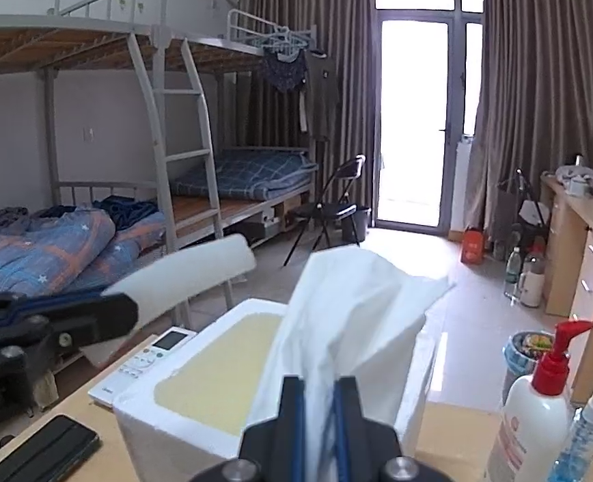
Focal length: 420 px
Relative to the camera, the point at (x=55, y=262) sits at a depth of 1.3 metres.
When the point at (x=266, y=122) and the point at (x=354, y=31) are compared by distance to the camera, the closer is the point at (x=354, y=31).
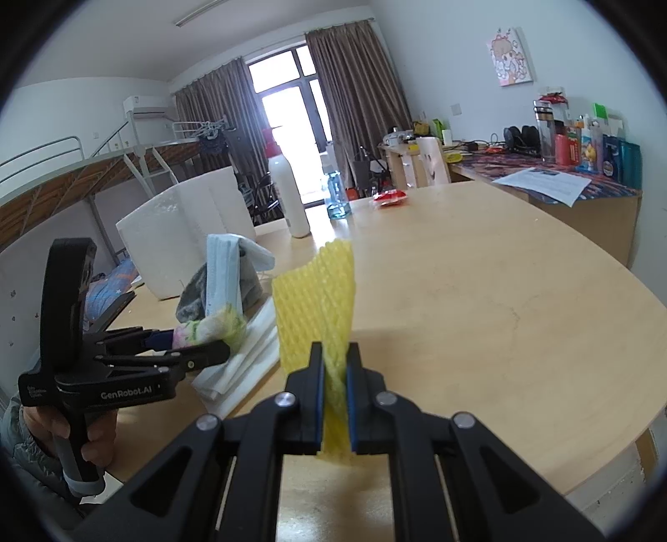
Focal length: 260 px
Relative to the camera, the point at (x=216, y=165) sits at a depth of 3.4 metres.
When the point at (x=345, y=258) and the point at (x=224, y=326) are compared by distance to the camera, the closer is the point at (x=345, y=258).
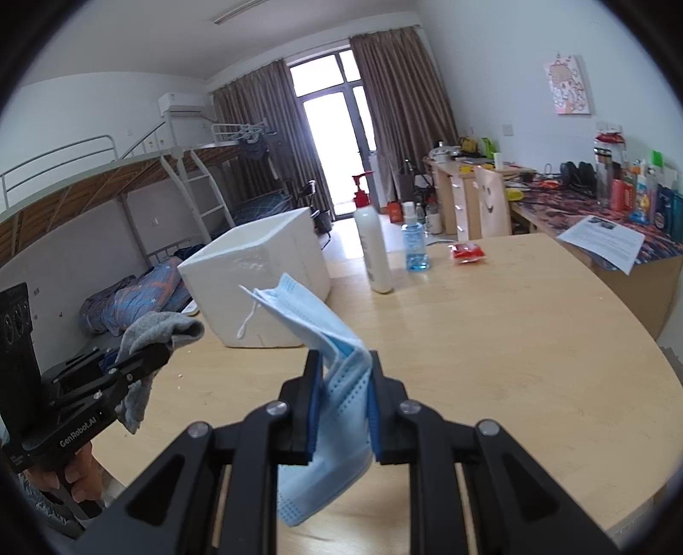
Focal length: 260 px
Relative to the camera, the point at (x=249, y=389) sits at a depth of 0.3 metres.
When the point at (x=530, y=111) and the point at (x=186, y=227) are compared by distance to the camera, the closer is the point at (x=530, y=111).
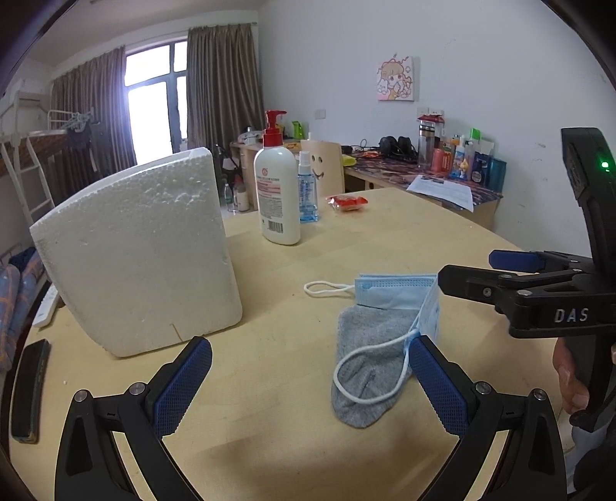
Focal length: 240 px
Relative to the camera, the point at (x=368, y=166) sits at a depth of 0.9 metres.
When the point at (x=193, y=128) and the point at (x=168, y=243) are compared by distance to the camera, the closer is the point at (x=168, y=243).
